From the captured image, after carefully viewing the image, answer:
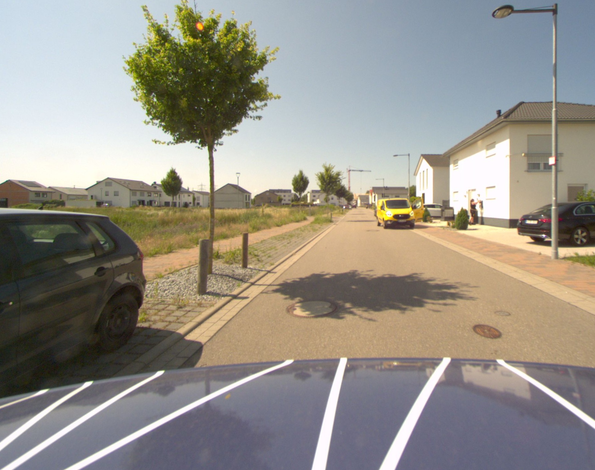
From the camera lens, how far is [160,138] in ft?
20.3

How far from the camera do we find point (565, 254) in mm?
8147

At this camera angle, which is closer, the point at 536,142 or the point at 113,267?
the point at 113,267

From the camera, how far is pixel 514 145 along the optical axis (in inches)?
565

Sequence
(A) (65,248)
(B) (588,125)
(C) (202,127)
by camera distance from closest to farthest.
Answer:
1. (A) (65,248)
2. (C) (202,127)
3. (B) (588,125)

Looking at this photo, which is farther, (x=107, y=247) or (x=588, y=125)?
(x=588, y=125)

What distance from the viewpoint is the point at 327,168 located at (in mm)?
30356

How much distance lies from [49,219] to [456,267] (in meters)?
32.6

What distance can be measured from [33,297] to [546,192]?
1931 cm

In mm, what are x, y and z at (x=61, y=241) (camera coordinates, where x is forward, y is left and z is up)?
(3132, 2065, -37)

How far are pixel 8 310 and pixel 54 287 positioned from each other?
85cm

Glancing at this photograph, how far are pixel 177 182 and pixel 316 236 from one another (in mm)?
26692

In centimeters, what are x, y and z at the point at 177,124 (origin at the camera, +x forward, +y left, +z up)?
(569, 207, 200)

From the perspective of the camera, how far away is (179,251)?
1086 cm

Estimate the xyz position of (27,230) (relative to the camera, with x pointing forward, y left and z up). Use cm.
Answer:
(318, 237, 7)

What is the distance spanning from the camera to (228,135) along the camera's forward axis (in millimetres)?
7093

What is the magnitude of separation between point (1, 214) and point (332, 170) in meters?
26.1

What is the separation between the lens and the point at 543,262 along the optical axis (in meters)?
7.27

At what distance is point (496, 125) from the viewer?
14.5 metres

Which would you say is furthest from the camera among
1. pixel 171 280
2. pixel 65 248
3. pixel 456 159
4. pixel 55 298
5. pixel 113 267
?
pixel 456 159

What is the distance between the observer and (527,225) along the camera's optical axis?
9.33 meters

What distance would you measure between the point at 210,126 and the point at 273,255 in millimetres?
5151

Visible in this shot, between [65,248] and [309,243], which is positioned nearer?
[65,248]
